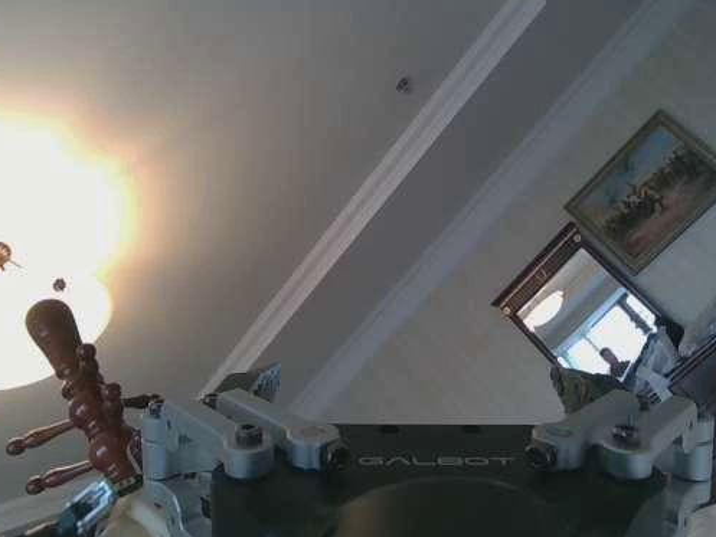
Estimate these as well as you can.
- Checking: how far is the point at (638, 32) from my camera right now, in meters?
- 3.279m.
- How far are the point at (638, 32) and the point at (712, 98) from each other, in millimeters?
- 607mm.
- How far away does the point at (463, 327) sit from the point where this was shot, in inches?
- 153.8in.
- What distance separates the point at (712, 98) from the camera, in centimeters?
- 306.0cm.
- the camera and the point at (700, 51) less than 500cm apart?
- Yep.
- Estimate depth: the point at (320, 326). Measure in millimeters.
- 3852mm.
